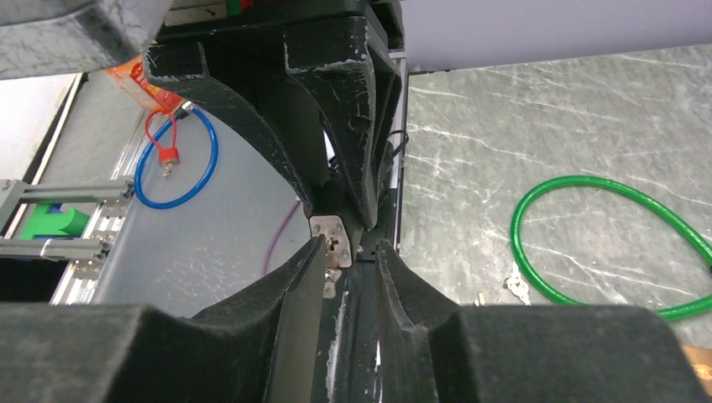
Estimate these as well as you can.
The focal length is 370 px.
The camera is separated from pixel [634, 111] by 0.53 metres.
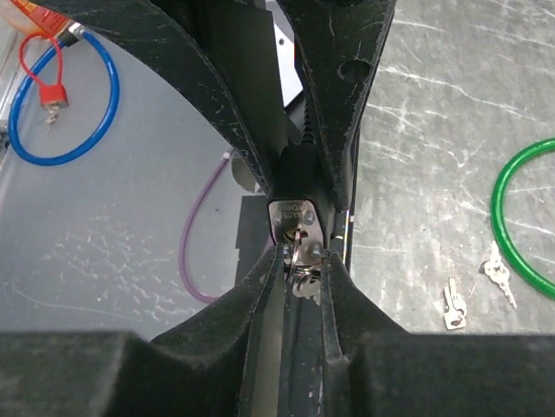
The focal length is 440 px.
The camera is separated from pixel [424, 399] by 0.03 metres.
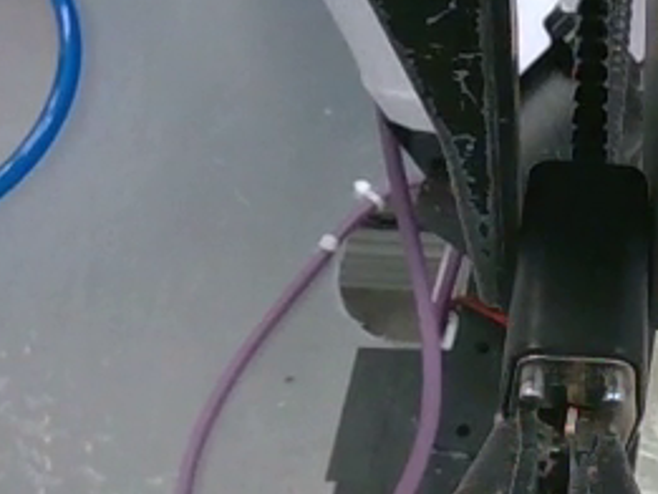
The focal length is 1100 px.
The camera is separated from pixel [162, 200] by 0.61 metres.
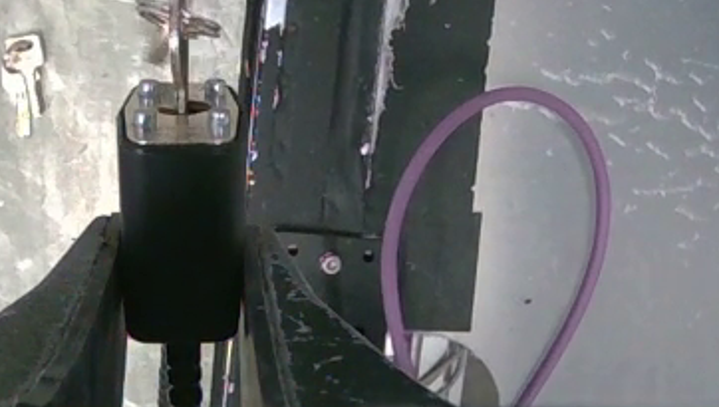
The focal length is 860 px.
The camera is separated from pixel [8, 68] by 0.41 metres.
